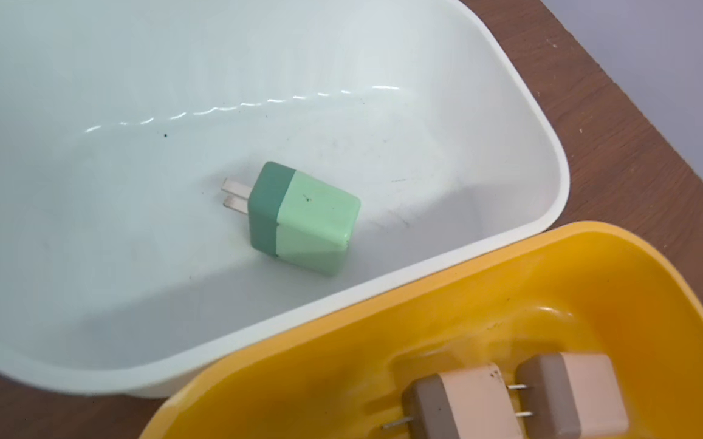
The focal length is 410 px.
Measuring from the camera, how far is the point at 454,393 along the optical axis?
0.165 meters

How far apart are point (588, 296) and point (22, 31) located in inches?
10.93

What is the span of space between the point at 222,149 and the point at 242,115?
24mm

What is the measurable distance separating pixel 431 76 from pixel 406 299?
6.49 inches

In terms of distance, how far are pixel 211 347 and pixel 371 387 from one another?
0.085 meters

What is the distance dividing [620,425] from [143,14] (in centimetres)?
28.0

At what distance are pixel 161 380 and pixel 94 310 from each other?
8.9cm

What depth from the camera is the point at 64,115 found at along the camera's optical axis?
0.721ft

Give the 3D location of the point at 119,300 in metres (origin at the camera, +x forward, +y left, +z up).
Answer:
(0.199, 0.100, -0.036)

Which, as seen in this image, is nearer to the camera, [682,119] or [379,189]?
[379,189]

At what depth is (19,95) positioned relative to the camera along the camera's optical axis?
20.1 centimetres

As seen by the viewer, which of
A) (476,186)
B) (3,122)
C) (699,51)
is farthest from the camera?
(699,51)

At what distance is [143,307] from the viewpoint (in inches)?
7.81

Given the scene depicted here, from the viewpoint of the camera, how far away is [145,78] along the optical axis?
0.232 m

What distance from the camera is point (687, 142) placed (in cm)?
35.6

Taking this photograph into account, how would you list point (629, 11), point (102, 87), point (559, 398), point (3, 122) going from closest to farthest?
1. point (559, 398)
2. point (3, 122)
3. point (102, 87)
4. point (629, 11)

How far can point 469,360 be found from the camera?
0.661 ft

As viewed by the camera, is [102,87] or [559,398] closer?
[559,398]

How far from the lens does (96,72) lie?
221 millimetres

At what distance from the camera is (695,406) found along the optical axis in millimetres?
170

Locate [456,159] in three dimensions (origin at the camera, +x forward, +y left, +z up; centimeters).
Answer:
(26.4, -6.9, 3.5)

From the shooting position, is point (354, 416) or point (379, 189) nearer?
point (354, 416)

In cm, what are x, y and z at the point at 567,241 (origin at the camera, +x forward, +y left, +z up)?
(17.8, -10.1, -0.9)
